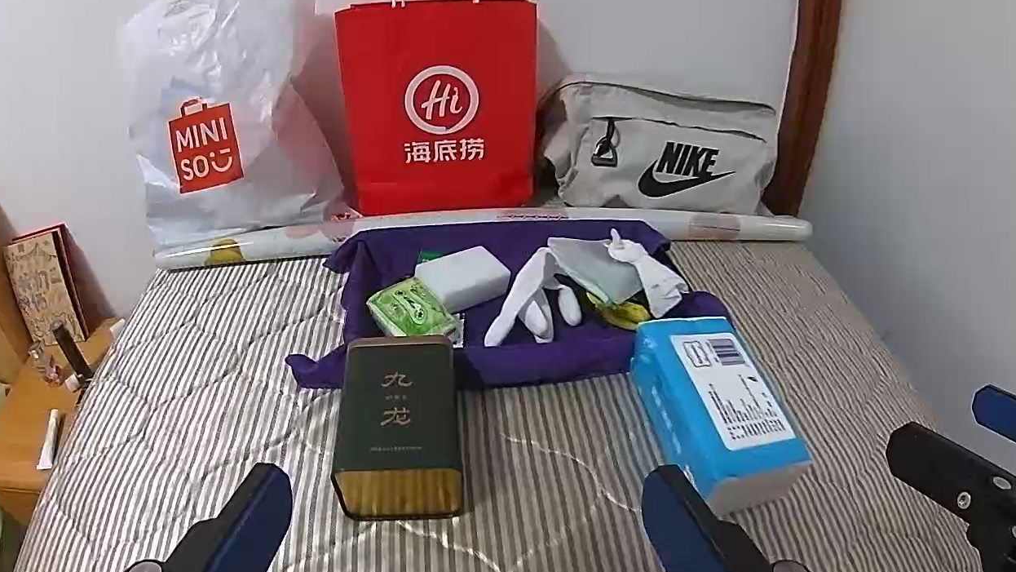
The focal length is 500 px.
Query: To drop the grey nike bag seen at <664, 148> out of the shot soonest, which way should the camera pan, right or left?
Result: Left
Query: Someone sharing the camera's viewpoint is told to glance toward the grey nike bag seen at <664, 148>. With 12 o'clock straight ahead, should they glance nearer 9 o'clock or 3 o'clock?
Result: 3 o'clock
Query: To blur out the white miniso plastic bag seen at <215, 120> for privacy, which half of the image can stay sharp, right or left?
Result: Right
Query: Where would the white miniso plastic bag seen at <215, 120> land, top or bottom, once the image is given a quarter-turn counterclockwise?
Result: Bottom
